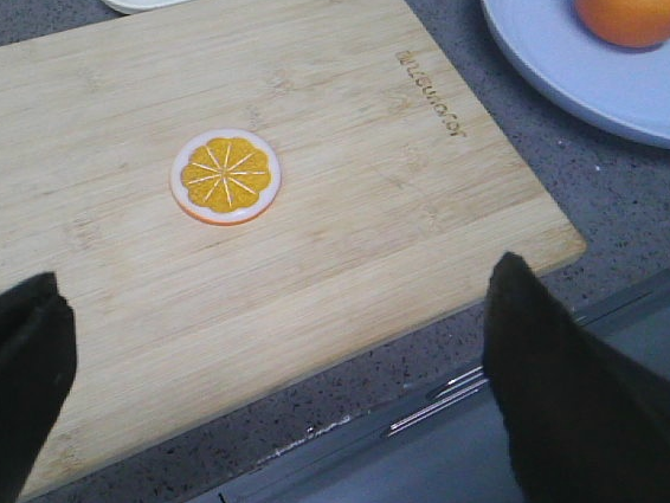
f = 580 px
width of the orange at (225, 173)? No need to be exact.
56 millimeters
Of the two, the plate at (614, 88) and the orange at (225, 173), which one is farther back?
the plate
